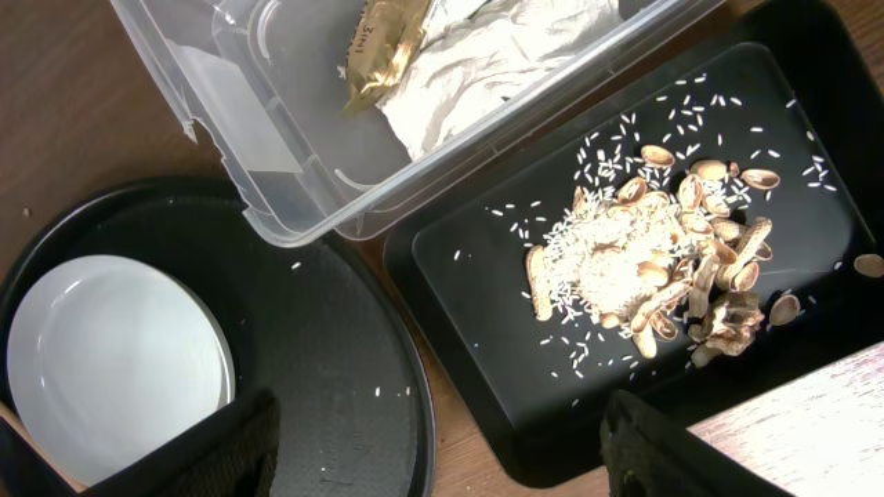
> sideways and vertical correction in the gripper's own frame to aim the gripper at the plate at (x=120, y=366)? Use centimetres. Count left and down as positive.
+25.1, +16.0
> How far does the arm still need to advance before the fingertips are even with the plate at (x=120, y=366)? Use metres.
0.205
